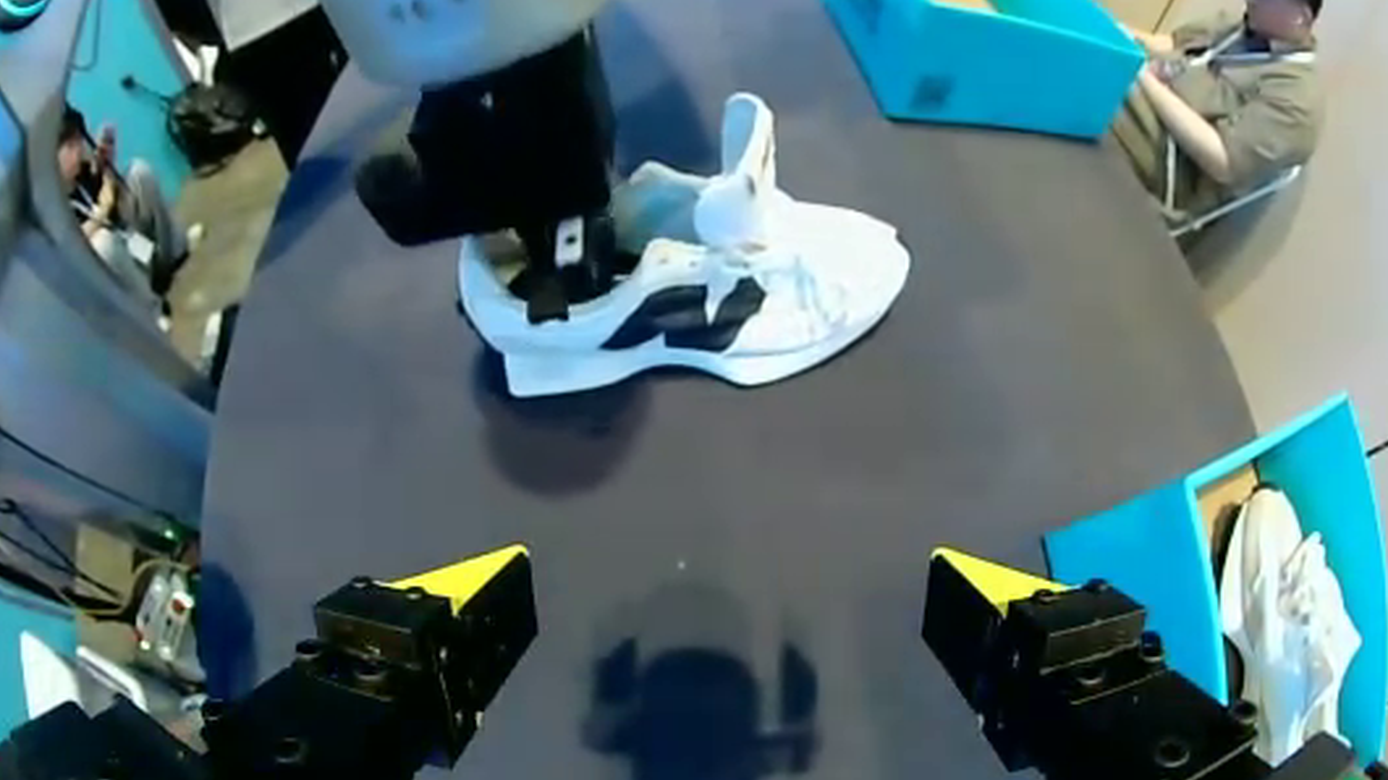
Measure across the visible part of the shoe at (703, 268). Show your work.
True size ≈ 23.1 cm
Opposite edges: (506, 374), (818, 207)
Apparent size = sqrt((818 - 506)^2 + (374 - 207)^2) = 354 px
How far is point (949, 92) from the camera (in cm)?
46.9
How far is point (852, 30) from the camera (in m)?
0.538
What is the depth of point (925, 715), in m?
0.273
